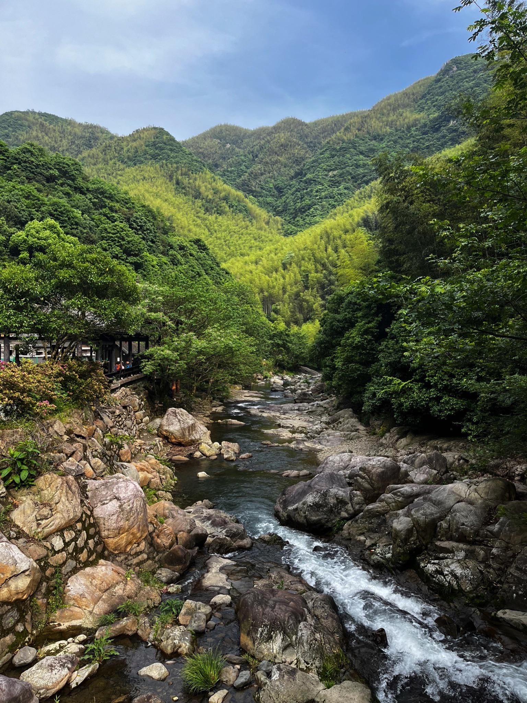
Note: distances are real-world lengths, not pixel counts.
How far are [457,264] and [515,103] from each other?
262cm

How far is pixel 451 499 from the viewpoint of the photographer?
10.5 meters

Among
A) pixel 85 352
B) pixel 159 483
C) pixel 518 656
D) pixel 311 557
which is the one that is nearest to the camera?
pixel 518 656

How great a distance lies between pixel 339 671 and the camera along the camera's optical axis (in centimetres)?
681

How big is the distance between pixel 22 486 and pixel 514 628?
11.3 meters

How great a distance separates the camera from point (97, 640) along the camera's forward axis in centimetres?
711

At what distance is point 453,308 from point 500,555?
6590 millimetres

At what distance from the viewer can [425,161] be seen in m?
22.3

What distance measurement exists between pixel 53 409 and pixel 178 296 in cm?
1578

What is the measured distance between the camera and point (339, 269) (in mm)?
40438

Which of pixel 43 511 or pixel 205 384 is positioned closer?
pixel 43 511

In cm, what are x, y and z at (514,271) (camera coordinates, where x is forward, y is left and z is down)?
(561, -389, -124)

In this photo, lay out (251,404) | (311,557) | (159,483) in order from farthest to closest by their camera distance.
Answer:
(251,404) → (159,483) → (311,557)

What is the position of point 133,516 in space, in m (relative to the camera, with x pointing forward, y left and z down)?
(9.62, 3.45, 4.40)

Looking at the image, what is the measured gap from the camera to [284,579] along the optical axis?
946 cm

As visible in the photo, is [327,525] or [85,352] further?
[85,352]

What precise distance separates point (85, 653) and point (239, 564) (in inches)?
175

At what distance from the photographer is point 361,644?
299 inches

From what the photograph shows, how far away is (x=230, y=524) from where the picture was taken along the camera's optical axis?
483 inches

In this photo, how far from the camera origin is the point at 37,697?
5.86 metres

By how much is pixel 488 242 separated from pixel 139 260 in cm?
5224

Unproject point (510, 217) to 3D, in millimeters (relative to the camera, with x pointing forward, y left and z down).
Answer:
(5430, -3711, -2006)

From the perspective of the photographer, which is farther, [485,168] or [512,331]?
[512,331]
